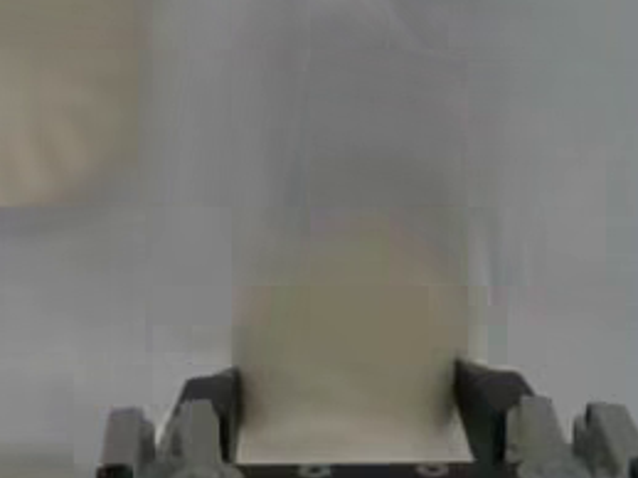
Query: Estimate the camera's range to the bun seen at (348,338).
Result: Approximately 22.9 cm.
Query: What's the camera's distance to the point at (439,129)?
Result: Approximately 26.4 cm.
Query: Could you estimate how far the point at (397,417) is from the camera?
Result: Approximately 23.0 cm.
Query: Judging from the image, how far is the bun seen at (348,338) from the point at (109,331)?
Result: Approximately 7.2 cm.
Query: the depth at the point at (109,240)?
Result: Approximately 24.0 cm.
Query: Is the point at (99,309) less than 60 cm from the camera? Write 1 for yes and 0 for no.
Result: 1
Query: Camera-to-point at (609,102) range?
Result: Approximately 31.3 cm.
